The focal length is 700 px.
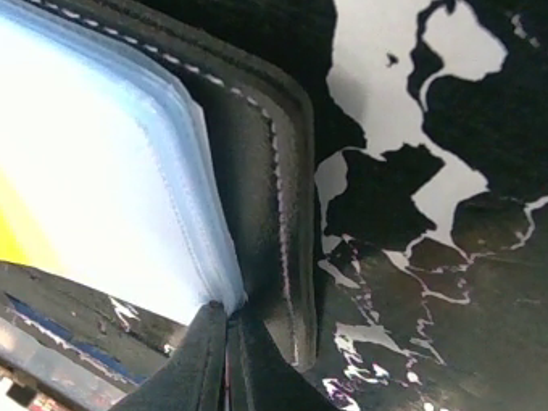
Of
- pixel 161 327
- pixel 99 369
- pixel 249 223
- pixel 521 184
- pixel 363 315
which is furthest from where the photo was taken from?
pixel 99 369

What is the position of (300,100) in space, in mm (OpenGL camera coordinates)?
(3, 12, -80)

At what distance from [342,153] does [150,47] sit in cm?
2.6

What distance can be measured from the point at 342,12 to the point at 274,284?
0.057 m

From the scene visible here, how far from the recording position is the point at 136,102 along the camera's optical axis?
0.271 ft

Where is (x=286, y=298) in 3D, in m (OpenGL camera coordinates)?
(0.002, -0.016, -0.118)

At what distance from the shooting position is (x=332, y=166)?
0.299 ft

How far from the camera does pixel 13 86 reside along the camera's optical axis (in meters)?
0.095

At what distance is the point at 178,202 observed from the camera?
0.099 m

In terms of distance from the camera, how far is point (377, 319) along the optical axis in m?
0.124

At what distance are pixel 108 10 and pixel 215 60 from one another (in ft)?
0.049

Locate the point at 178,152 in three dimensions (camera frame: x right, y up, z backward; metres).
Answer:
(-0.012, 0.007, -0.088)

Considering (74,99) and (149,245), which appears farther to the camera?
(149,245)

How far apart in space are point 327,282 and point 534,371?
0.036 metres

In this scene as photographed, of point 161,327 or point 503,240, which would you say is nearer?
point 503,240

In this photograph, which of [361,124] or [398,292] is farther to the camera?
[398,292]

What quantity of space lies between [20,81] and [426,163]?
0.054 meters

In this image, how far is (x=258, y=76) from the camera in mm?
79

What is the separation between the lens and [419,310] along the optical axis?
11.2 cm

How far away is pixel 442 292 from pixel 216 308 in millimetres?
44

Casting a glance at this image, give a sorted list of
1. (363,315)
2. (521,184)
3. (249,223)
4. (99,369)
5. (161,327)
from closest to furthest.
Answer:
1. (521,184)
2. (249,223)
3. (363,315)
4. (161,327)
5. (99,369)

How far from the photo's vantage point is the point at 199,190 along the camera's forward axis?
0.310 ft

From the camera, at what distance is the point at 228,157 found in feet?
0.295
